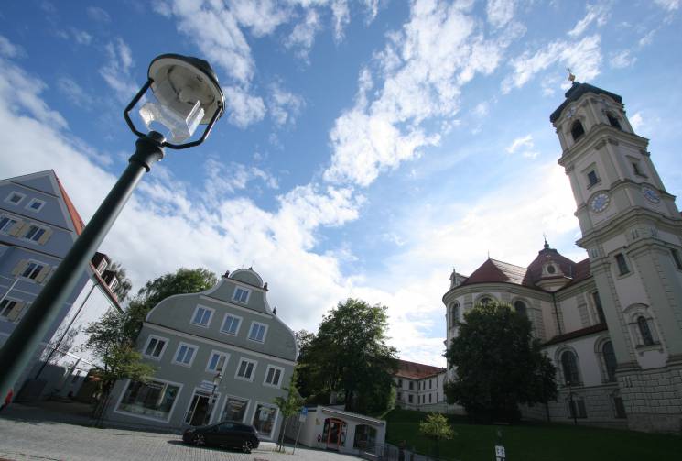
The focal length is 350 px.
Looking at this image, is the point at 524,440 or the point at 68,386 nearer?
the point at 524,440

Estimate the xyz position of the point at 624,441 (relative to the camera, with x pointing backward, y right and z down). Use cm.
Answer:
(-1995, 1626, 1206)

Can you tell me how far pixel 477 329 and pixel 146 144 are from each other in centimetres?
3237

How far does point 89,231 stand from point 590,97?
47725mm

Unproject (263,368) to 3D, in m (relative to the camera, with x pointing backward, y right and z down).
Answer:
(-27.44, -6.13, 10.89)

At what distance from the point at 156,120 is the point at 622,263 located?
36.1 m

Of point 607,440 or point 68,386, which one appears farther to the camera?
point 68,386

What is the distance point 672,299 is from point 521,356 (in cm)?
1093

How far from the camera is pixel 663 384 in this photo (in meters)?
22.9

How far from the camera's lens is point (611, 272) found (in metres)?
29.4

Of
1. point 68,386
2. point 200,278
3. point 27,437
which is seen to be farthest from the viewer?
point 200,278

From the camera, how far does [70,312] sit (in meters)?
27.8

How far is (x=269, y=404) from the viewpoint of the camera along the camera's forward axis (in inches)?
1045

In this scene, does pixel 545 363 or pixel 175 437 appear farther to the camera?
pixel 545 363

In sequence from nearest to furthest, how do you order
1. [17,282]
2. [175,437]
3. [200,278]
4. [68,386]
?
1. [175,437]
2. [17,282]
3. [68,386]
4. [200,278]

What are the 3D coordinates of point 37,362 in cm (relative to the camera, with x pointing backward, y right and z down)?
(-2612, -2273, 989)

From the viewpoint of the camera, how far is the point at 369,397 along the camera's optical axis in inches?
1419

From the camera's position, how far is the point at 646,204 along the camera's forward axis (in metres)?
30.2

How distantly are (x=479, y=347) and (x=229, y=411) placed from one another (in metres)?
20.6

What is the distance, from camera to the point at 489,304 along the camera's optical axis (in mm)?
33281

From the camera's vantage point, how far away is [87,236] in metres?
2.74

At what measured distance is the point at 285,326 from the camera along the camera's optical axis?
97.1 ft

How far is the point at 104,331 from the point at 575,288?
4638 cm
